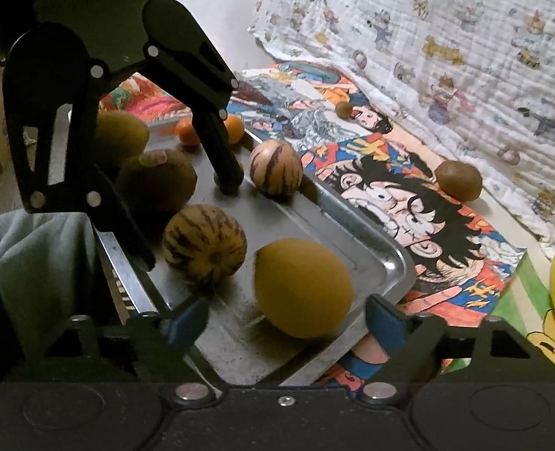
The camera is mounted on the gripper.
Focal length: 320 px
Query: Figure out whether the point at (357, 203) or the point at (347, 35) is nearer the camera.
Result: The point at (357, 203) is nearer the lens.
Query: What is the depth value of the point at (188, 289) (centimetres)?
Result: Close to 21 centimeters.
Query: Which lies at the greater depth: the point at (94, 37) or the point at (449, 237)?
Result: The point at (449, 237) is the farther one.
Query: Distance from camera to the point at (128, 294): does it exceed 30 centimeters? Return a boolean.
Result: False
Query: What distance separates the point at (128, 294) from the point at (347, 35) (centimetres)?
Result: Looks like 58 centimeters.
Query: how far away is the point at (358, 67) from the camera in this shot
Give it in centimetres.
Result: Its depth is about 53 centimeters.
